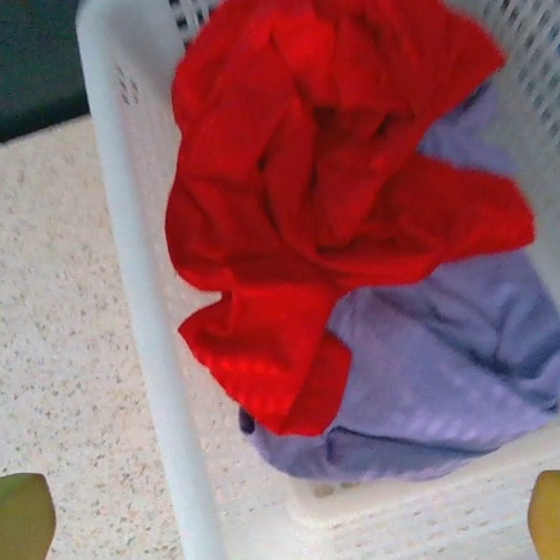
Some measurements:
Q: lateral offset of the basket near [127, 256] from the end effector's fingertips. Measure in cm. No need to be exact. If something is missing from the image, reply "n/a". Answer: left by 7 centimetres
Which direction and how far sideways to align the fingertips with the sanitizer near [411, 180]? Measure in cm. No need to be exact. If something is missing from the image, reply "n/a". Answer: n/a
